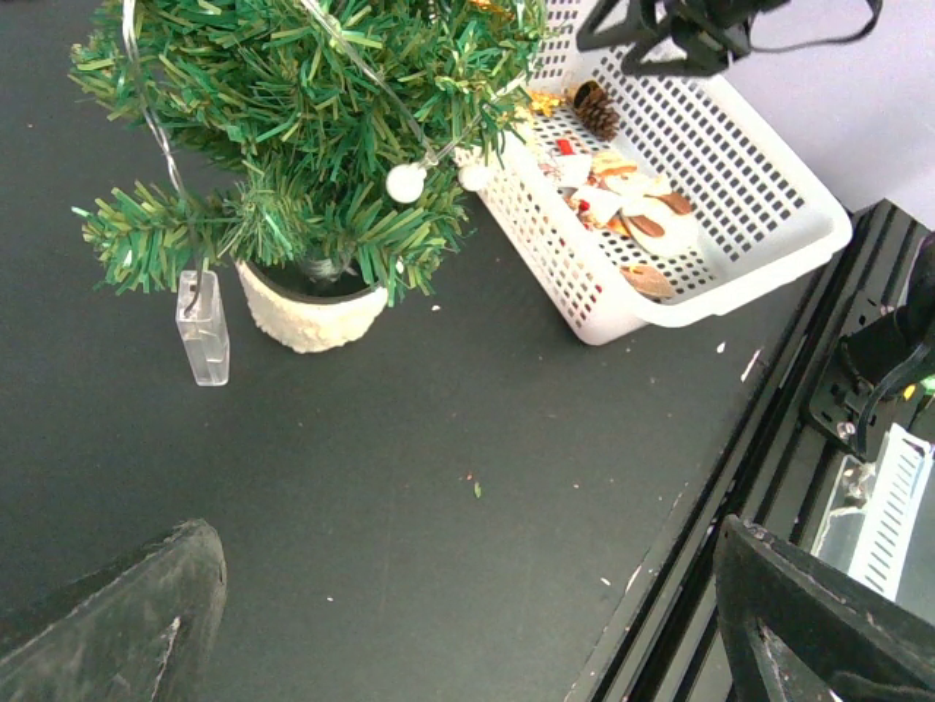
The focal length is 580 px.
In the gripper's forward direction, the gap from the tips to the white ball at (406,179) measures 0.169m.
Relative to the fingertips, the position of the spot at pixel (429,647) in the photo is lower.
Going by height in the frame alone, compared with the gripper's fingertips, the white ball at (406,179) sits higher.
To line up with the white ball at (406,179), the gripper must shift left.
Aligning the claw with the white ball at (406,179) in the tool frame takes 0.028m to the left and 0.035m up.
